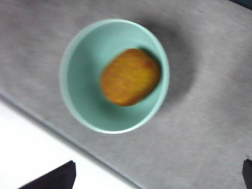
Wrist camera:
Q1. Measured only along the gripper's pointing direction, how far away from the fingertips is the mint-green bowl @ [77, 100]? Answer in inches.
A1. 5.6 inches

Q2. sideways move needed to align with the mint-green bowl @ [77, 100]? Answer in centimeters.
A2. 9.4 centimeters to the left

